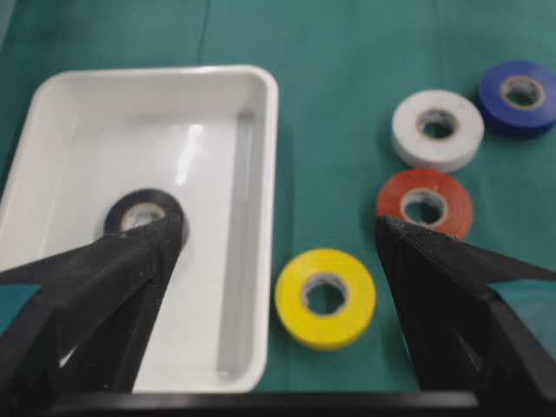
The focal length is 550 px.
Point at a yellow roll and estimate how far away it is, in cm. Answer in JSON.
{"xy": [300, 314], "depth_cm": 40.5}
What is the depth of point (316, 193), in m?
0.475
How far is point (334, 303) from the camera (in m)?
0.424
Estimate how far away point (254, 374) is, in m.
0.364
